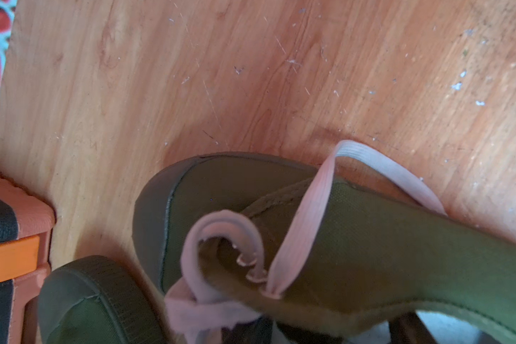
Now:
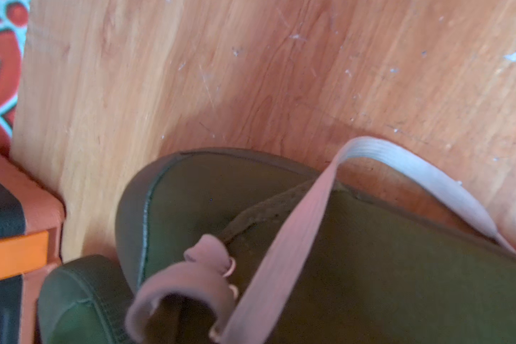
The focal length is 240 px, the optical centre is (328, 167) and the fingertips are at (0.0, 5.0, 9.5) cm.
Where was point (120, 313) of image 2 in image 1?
[127, 305]
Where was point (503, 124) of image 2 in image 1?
[451, 135]
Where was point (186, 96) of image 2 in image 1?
[190, 107]
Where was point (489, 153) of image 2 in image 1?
[441, 156]
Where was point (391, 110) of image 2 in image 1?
[370, 123]
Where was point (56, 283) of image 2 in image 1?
[59, 282]
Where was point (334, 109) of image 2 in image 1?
[324, 122]
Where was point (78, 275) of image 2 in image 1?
[83, 273]
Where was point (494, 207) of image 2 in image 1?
[445, 196]
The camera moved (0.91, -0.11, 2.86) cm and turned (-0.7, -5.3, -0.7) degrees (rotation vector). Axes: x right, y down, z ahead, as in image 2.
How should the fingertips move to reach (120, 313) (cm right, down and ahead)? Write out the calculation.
In image 1: (127, 305)
Lens distortion: small
Without the rotation = (127, 305) rotated by (0.7, 5.3, 0.7) degrees = (162, 290)
Shift in x = 162 - 120 = 42 px
Pixels from centre = 162 - 328 = -166 px
Depth = (focal length * move right - pixels from centre * move ahead) / shift = (240 * 0.91 - (-166) * 2.86) / 42 = (218.4 - (-474.76)) / 42 = 693.16 / 42 = 16.5 cm
Right of the camera ≈ -14.3 cm
Down from the camera ≈ 9.4 cm
From the fingertips = (right, down, depth) - fingertips = (-14.3, 9.4, 16.5) - (0.0, 5.0, 9.5) = (-14.3, 4.4, 7.0) cm
Between the fingers? no
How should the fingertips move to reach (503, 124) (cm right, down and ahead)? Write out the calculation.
In image 1: (451, 135)
Lens distortion: small
Without the rotation = (451, 135) rotated by (0.7, 5.3, 0.7) degrees = (481, 132)
Shift in x = 481 - 503 = -22 px
Pixels from centre = 481 - 328 = 153 px
Depth = (focal length * move right - pixels from centre * move ahead) / shift = (240 * 0.91 - 153 * 2.86) / (-22) = (218.4 - 437.58) / (-22) = -219.18 / (-22) = 10.0 cm
Right of the camera = (x - centre x) * depth / focal length = (503 - 328) * 10.0 / 240 = 7.3 cm
Down from the camera = (y - centre y) * depth / focal length = (124 - 167) * 10.0 / 240 = -1.8 cm
From the fingertips = (right, down, depth) - fingertips = (7.3, -1.8, 10.0) - (0.0, 5.0, 9.5) = (7.3, -6.8, 0.5) cm
Between the fingers? no
